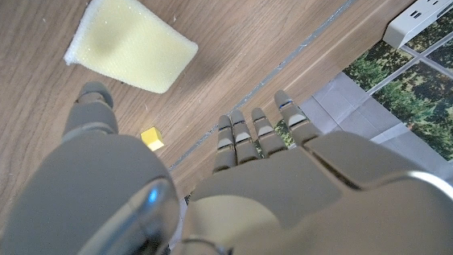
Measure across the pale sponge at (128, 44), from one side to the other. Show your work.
Actual size ≈ 7.2 cm
Opposite edges: (105, 75), (153, 13)
Size in the image = sqrt((153 - 105)^2 + (75 - 13)^2) = 78 px
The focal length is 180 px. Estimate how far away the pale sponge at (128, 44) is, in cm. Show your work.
Depth = focal length * actual size / size in the image = 180 * 7.2 / 78 = 16.6 cm
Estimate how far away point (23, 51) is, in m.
0.148
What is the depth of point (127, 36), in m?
0.161
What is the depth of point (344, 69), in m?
0.523
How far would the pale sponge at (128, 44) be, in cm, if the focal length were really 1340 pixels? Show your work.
Depth = focal length * actual size / size in the image = 1340 * 7.2 / 78 = 123.7 cm
